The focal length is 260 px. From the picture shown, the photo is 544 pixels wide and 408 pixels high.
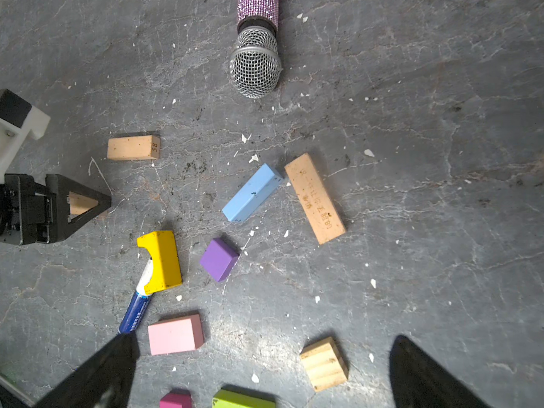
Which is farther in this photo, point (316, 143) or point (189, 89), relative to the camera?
point (189, 89)

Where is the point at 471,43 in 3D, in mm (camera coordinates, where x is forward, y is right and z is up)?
(210, 159, 120)

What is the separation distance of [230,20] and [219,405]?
380 millimetres

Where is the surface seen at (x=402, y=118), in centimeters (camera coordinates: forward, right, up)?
(22.4, 11.1, 6.9)

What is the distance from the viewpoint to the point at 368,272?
22.5 centimetres

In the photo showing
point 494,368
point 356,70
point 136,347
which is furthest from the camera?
point 356,70

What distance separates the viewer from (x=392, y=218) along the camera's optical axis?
221mm

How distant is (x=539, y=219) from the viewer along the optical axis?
189 mm

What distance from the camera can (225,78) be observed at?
0.947 ft

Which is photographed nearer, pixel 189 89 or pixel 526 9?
pixel 526 9

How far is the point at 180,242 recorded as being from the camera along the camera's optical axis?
0.968 feet

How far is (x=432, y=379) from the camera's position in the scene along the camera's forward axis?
77 millimetres

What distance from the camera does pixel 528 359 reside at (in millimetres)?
187

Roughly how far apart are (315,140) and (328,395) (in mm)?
213

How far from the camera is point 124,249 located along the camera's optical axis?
1.066 feet

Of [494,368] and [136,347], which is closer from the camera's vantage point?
[136,347]

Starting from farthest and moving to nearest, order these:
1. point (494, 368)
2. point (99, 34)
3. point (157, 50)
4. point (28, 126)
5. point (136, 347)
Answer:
1. point (99, 34)
2. point (157, 50)
3. point (28, 126)
4. point (494, 368)
5. point (136, 347)

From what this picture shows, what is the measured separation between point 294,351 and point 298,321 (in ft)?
0.085

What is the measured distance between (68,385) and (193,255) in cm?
22.7

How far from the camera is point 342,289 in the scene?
0.759 feet

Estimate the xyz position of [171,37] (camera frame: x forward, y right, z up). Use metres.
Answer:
(0.321, -0.129, 0.199)

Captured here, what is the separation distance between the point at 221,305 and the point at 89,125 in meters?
0.312

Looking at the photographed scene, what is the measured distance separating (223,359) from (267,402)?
56 mm
